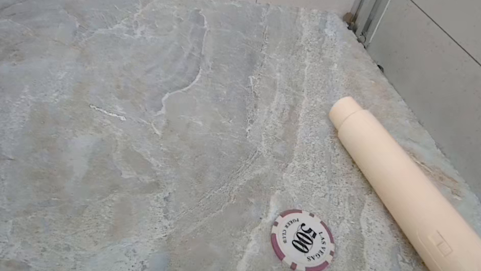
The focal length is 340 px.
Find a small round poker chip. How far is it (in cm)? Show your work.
Pixel: (303, 243)
Edges: (275, 219), (329, 262)
Apparent size = √((329 − 275)² + (262 − 219)²) = 69 px
True size ≈ 4.0 cm
Depth = focal length × true size ÷ apparent size = 340 × 4.0 ÷ 69 = 19.7 cm
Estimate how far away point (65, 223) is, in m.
0.19
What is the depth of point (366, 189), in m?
0.26
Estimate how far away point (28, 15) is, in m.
0.30
